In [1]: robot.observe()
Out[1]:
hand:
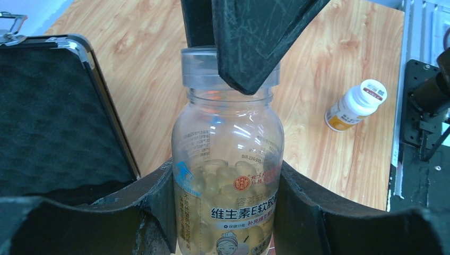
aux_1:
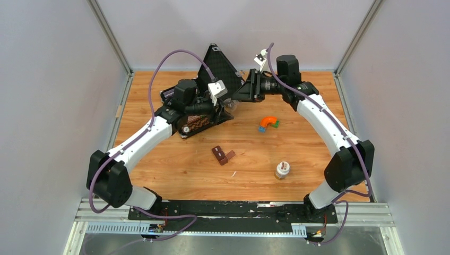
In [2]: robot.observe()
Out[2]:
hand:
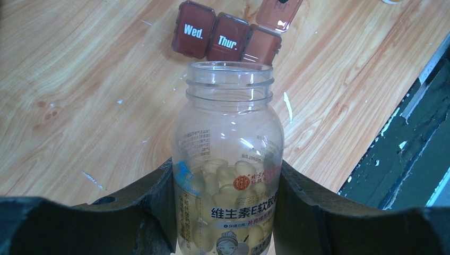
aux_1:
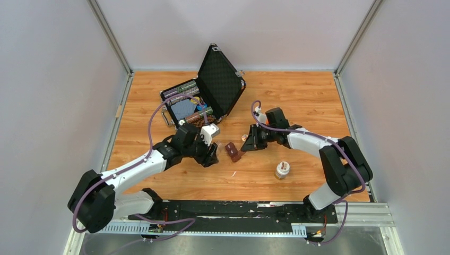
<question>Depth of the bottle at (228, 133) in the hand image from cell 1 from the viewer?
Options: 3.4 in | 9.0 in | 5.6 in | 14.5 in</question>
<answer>3.4 in</answer>
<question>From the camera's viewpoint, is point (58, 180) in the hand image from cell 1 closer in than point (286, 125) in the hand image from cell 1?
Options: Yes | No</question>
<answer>Yes</answer>
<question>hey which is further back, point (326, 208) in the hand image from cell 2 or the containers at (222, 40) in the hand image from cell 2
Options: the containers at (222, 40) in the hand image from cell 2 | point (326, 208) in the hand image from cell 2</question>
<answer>the containers at (222, 40) in the hand image from cell 2</answer>
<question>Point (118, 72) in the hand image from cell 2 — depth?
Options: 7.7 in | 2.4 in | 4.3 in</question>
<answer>7.7 in</answer>
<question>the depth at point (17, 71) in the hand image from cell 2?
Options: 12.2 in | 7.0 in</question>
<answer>7.0 in</answer>
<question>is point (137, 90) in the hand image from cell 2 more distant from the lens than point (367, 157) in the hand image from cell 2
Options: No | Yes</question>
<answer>No</answer>
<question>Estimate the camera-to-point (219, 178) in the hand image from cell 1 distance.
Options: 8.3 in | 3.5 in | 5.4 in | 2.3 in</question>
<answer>3.5 in</answer>
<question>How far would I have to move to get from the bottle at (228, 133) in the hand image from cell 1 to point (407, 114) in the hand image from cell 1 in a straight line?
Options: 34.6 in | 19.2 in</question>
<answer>19.2 in</answer>
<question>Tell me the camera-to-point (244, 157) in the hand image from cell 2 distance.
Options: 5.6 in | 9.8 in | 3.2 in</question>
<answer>3.2 in</answer>
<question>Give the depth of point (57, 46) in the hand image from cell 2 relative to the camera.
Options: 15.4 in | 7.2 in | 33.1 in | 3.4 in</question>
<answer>7.2 in</answer>
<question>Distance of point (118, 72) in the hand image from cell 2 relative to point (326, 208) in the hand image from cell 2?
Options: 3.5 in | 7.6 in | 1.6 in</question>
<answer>7.6 in</answer>
